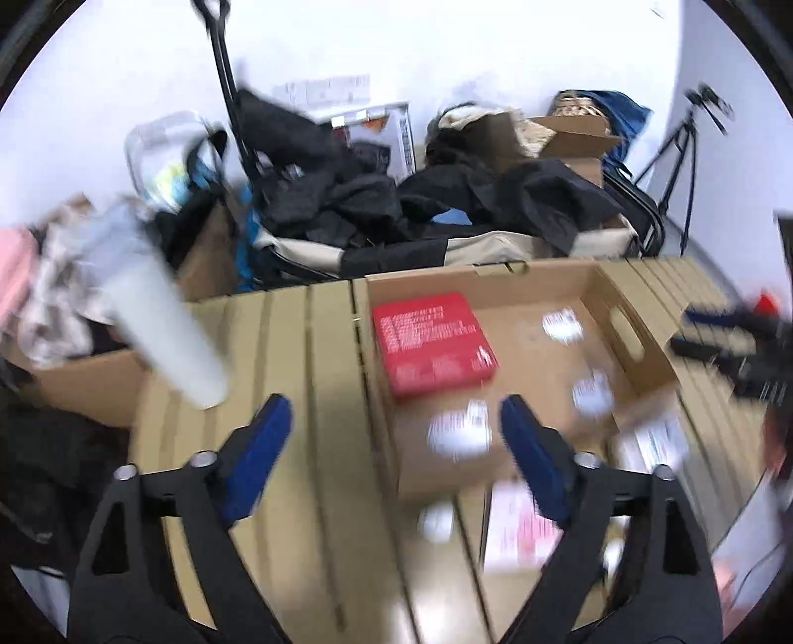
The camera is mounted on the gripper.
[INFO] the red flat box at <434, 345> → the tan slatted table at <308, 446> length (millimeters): 154
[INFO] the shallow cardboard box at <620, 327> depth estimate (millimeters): 307
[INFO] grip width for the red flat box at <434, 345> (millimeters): 104
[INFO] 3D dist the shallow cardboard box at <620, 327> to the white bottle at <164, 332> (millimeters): 484
